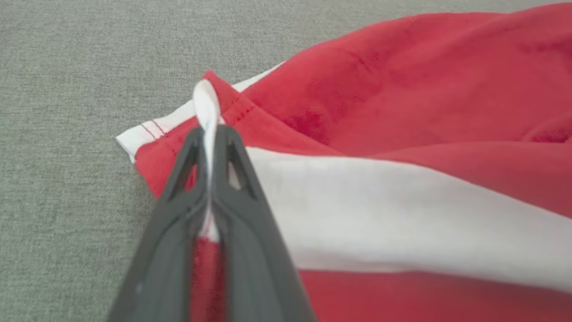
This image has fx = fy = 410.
[INFO] depth separation the spot at <244, 316> to the spot at <492, 233>: 8.2 centimeters
[INFO] the spot at <410, 61> z-depth: 22.5 centimeters
[INFO] camera range to the spot at <431, 70>: 22.7 centimeters
[INFO] the spot at <31, 201> distance from viewpoint: 14.7 centimeters
[INFO] the spot at <474, 191> camera range: 14.9 centimeters
[INFO] the spot at <112, 195> depth from viewpoint: 15.9 centimeters
